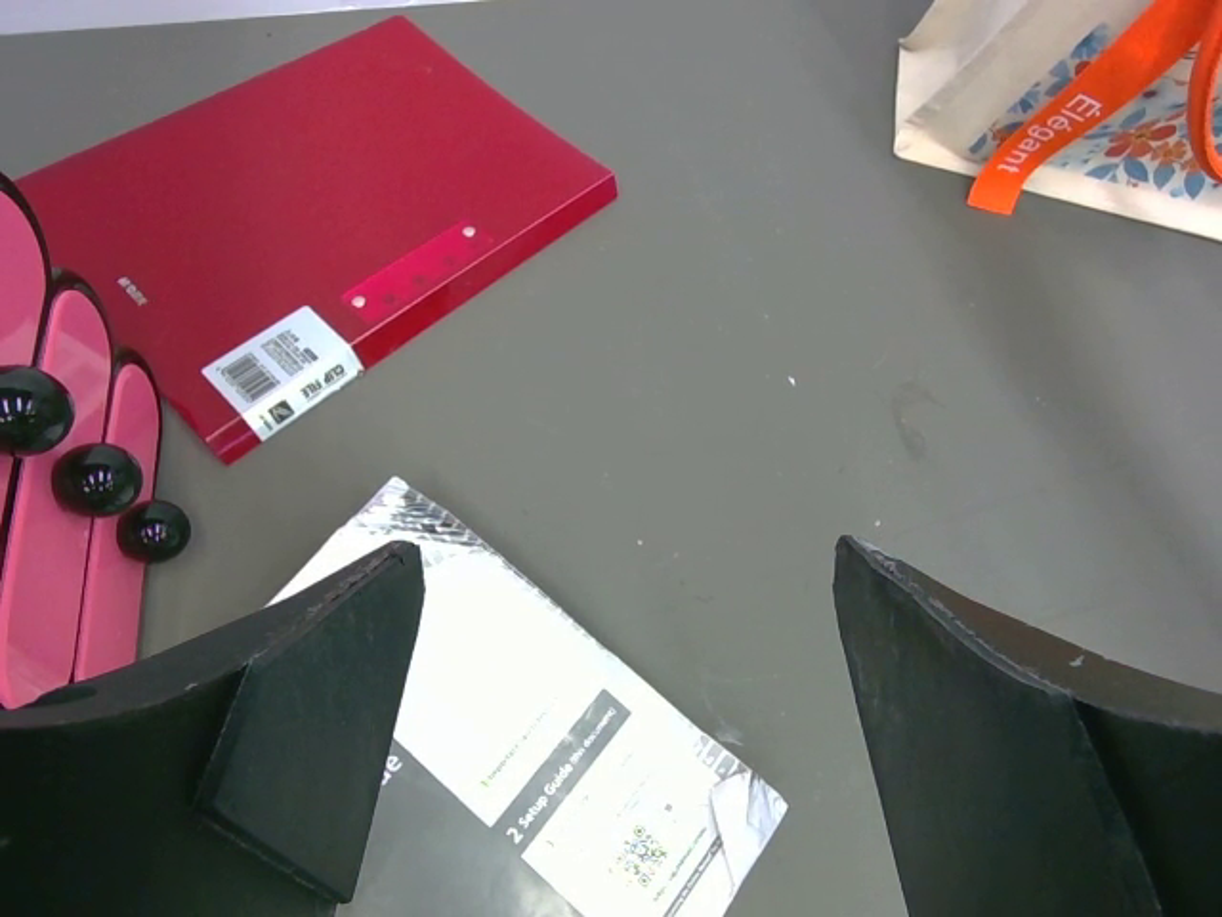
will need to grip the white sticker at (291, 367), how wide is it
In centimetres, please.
7.0cm
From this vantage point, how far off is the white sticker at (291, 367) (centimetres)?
42.0cm
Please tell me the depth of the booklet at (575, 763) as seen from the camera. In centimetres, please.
35.6cm
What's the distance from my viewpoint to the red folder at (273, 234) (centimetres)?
46.5cm
